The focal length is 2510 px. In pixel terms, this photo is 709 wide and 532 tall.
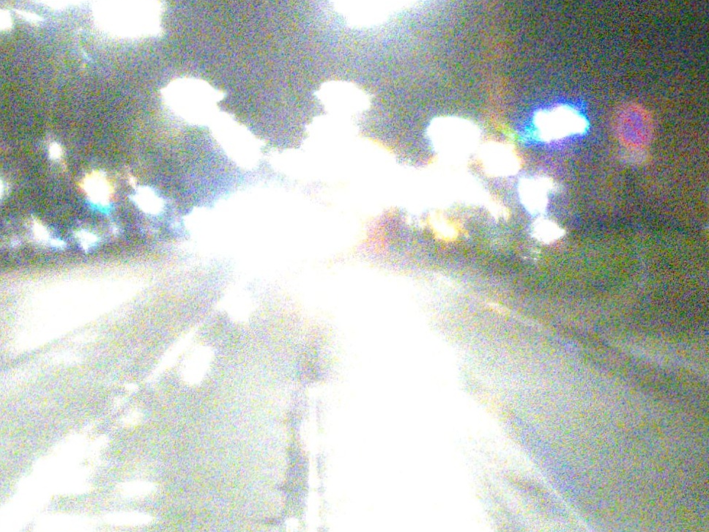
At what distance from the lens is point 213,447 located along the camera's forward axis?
15.8m

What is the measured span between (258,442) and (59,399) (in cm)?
338

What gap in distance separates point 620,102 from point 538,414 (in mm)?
15795

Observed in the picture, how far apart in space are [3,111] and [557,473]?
183 feet

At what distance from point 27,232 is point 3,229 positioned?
9.51m

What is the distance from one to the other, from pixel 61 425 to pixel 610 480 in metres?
4.96

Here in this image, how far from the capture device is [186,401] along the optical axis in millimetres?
18939

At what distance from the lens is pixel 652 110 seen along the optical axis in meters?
34.2

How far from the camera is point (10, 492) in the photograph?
511 inches

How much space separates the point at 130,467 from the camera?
14.9 meters

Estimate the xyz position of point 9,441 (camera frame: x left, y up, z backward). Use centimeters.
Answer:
(221, -111, -1604)

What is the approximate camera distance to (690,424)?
18026mm

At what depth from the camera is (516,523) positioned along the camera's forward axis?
12037 mm

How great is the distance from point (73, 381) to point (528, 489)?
858 centimetres

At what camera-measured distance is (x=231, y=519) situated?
12.1 m

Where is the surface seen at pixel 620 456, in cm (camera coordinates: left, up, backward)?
(-168, -119, -1583)

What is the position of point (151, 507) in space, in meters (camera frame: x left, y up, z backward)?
(1.02, -1.21, -12.64)

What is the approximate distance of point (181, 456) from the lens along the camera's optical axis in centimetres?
1490

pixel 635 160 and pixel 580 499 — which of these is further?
pixel 635 160
